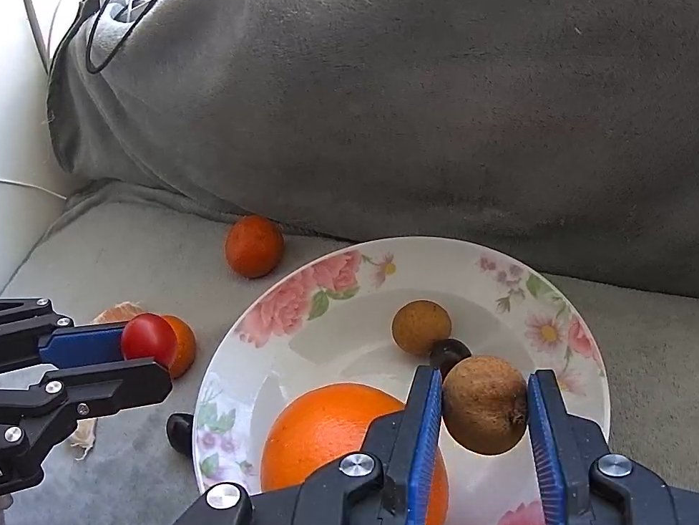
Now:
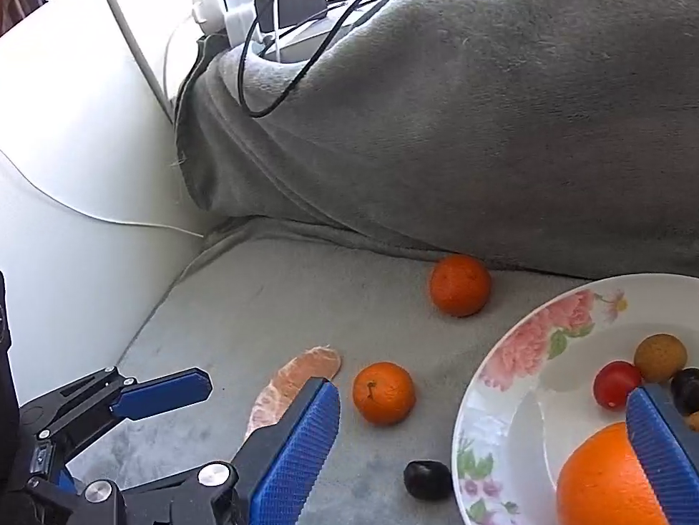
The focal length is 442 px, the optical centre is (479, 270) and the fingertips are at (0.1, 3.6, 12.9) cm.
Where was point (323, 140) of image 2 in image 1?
[147, 98]
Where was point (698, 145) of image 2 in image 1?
[471, 97]
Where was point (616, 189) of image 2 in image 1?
[394, 147]
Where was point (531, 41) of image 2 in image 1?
out of view
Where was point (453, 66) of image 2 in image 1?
[239, 21]
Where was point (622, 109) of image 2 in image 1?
[387, 58]
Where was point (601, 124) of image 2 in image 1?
[368, 75]
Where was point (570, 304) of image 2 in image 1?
[337, 264]
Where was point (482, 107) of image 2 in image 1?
[259, 60]
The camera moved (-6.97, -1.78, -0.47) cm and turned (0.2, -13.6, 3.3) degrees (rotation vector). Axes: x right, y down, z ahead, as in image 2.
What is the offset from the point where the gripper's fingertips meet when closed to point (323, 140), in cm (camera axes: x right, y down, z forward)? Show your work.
In image 1: (147, 98)
Lens distortion: too large to triangulate
Estimated depth ≈ 27.3 cm
Right of the camera ≈ -10.4 cm
Down from the camera ≈ -8.7 cm
Offset = (right, down, depth) − fingertips = (-10.4, -8.7, 27.3) − (0.1, 3.6, 12.9) = (-10.5, -12.3, 14.4) cm
Is that point where the fingertips would close? no
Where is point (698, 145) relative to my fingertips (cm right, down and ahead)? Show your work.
In image 1: (471, 97)
Lens distortion: too large to triangulate
Estimated depth ≈ 18.7 cm
Right of the camera ≈ 10.5 cm
Down from the camera ≈ -5.9 cm
Offset = (right, down, depth) − fingertips = (10.5, -5.9, 18.7) − (0.1, 3.6, 12.9) = (10.4, -9.5, 5.8) cm
Is that point where the fingertips would close? no
